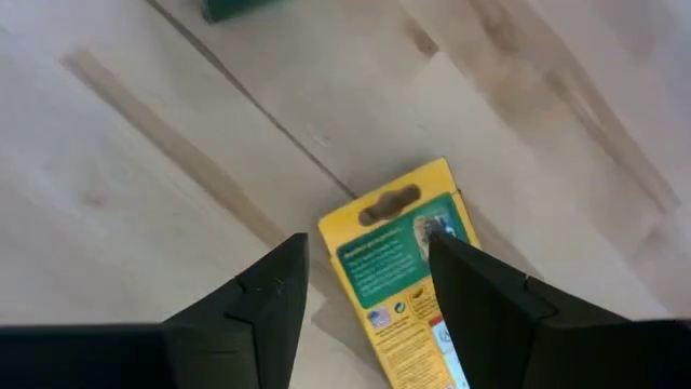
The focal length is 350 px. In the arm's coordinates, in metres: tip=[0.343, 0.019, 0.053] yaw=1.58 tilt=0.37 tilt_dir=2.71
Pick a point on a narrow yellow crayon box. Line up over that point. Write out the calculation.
Narrow yellow crayon box: at (378, 244)
Spot straight below the gripper: (345, 226)
Offset right in the image: about 0.017 m
Offset up in the image: about -0.010 m
Image right, in the arm's axes = (cos(yaw), sin(yaw)) = (cos(1.58), sin(1.58)) = (-0.009, 1.000)
Image up, in the arm's axes = (-sin(yaw), cos(yaw)) = (-1.000, -0.009)
Move = offset right * image right + offset up * image up = 0.017 * (-0.009, 1.000) + (-0.010) * (-1.000, -0.009) = (0.010, 0.017) m
Goal = tip + move = (0.343, 0.019) + (0.010, 0.017) = (0.353, 0.036) m
Length of the move = sqrt(0.010^2 + 0.017^2) = 0.01972 m
Already lined up (within 0.02 m)? 0.01972 < 0.02, so yes
